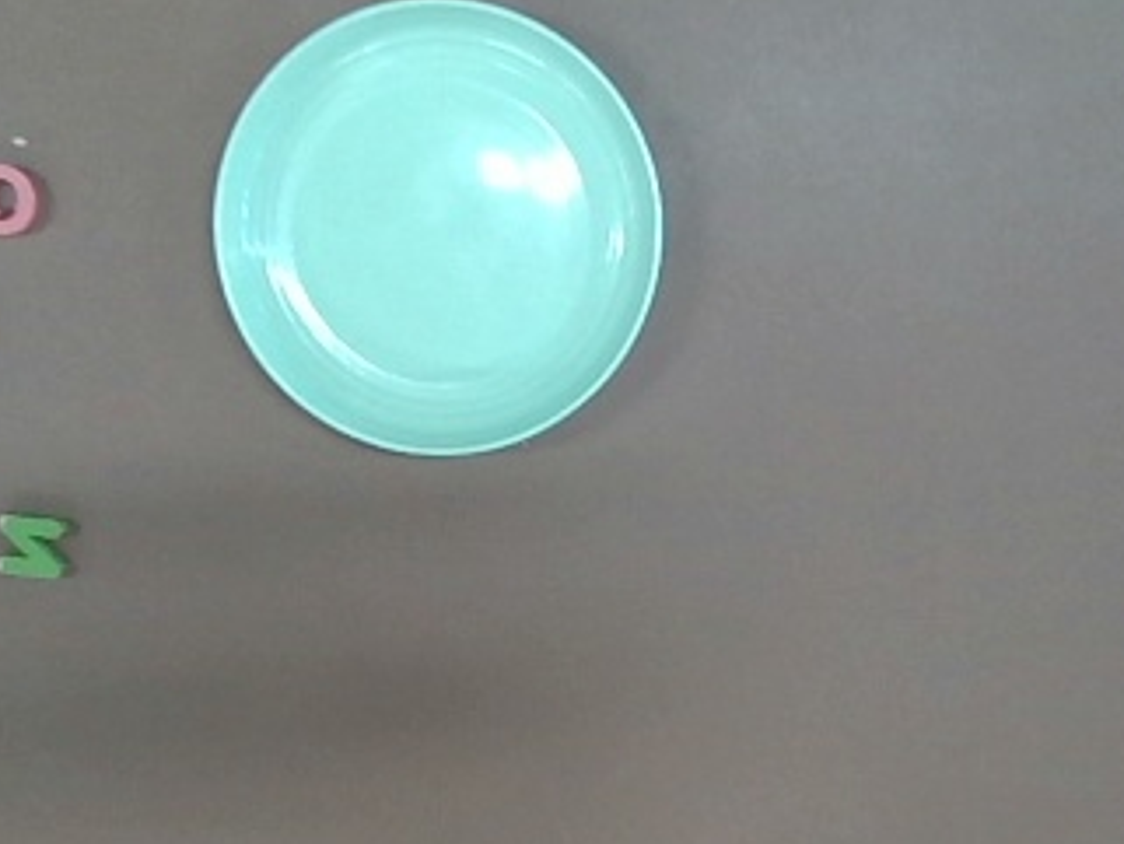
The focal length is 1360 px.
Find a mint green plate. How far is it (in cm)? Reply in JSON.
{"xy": [439, 197], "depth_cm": 61.8}
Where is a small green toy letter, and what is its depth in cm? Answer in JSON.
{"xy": [36, 537], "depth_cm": 65.3}
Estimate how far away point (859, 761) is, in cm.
66.5
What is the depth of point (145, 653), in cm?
66.7
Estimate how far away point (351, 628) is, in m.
0.66
